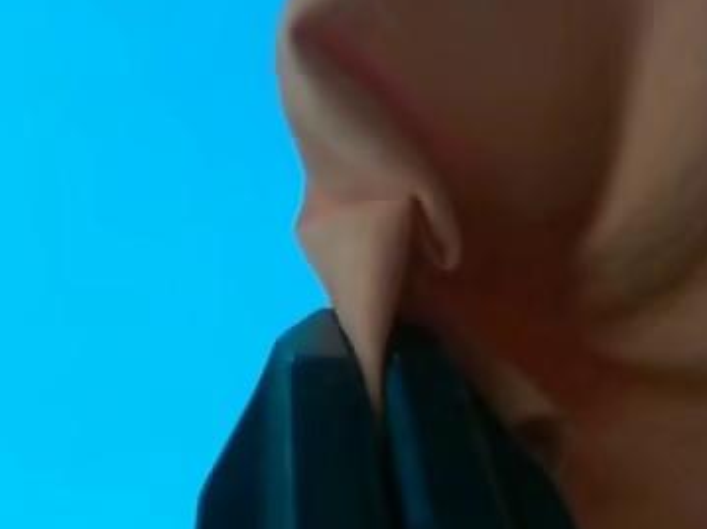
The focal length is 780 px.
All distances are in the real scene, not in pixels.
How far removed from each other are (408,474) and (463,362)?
18 mm

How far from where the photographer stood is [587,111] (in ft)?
0.277

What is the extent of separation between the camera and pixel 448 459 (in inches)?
2.63

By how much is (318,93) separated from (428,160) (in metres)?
0.013

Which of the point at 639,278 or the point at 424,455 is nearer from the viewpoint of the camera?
the point at 424,455

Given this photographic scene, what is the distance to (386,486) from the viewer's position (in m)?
0.069

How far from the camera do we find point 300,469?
63 mm

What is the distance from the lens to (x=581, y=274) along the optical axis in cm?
9.4

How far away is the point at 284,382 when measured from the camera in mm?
68

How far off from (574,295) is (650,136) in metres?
0.021

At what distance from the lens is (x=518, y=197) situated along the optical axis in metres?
0.088

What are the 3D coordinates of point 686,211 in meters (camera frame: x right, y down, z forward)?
(0.035, -0.005, 0.085)

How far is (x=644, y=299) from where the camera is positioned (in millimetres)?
93

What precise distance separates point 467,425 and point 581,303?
1.31 inches

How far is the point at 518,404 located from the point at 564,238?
0.022 m

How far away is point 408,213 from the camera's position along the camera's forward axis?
0.077 meters

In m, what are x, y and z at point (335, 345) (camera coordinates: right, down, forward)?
(-0.002, 0.008, 0.072)

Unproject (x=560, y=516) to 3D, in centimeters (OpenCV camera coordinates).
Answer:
(1.7, 2.1, 6.4)
